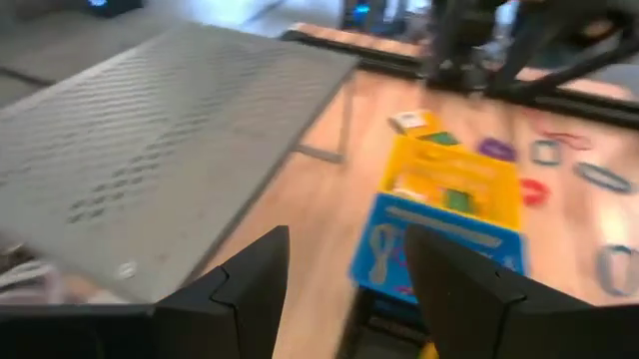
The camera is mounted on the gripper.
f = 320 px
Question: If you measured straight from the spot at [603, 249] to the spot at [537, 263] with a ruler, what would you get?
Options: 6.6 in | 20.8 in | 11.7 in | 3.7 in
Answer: 3.7 in

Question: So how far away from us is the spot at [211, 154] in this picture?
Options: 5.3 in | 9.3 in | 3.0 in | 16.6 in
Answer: 9.3 in

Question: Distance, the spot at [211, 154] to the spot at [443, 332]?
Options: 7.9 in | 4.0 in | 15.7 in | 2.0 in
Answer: 7.9 in

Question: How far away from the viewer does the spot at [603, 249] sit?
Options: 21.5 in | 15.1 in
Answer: 15.1 in

